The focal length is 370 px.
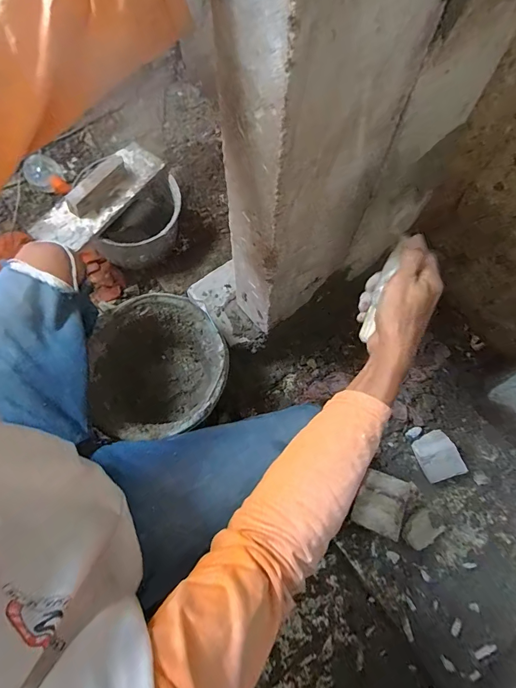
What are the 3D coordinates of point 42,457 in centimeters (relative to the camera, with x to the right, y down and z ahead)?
(-23.4, 12.3, 39.6)

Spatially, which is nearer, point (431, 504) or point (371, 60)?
point (371, 60)

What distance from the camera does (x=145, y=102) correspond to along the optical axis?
1147 mm

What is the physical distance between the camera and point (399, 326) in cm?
39.7

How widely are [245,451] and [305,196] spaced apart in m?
0.341

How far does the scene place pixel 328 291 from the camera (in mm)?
834

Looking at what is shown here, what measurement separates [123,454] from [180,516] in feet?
0.394

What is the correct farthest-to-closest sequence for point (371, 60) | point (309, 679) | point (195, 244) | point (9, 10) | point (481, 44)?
point (195, 244)
point (309, 679)
point (481, 44)
point (371, 60)
point (9, 10)

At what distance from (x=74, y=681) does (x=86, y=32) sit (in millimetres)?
426

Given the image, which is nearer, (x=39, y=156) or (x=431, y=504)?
(x=431, y=504)

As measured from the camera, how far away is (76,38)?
275 millimetres

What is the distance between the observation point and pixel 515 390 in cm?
66.8

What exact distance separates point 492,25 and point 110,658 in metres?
0.692

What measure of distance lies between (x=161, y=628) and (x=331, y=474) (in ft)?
0.630

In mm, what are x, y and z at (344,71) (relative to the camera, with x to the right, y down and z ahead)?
(73, -231, 310)

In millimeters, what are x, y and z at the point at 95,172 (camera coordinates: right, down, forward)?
(-332, -351, 748)

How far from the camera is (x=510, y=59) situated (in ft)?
1.624

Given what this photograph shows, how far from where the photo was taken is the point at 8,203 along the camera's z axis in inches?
39.07

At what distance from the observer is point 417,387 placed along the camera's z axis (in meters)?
0.775

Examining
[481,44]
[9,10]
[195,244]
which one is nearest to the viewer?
[9,10]

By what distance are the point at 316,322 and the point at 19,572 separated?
0.689 metres

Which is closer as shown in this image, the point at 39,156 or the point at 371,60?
the point at 371,60

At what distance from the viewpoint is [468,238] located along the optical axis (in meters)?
0.705
